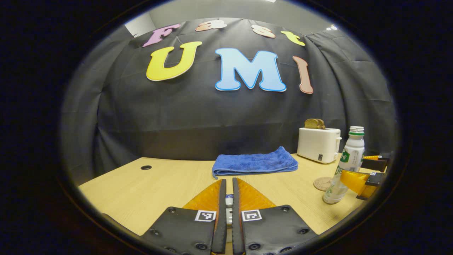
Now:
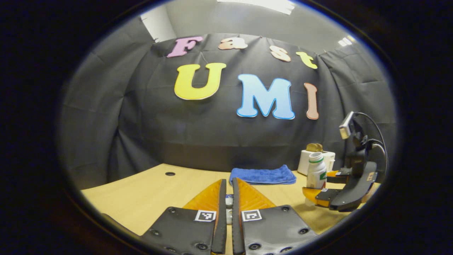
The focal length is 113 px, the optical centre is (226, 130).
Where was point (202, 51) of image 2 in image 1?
[179, 35]
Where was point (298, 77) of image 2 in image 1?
[285, 51]
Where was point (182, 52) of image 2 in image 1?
[157, 40]
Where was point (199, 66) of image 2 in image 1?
[173, 47]
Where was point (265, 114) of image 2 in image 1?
[250, 86]
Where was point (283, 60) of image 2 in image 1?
[267, 36]
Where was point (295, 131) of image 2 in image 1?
[289, 106]
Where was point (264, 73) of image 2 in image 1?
[246, 47]
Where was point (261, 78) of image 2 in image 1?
[243, 51]
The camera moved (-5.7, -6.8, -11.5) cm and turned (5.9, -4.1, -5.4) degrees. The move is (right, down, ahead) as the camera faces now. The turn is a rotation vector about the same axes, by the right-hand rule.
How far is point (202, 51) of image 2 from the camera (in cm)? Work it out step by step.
Match in image 1: (179, 35)
Lens distortion: too large to triangulate
Depth ≈ 71.3 cm
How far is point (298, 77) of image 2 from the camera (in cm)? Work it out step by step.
Match in image 1: (285, 51)
Lens distortion: too large to triangulate
Depth ≈ 67.8 cm
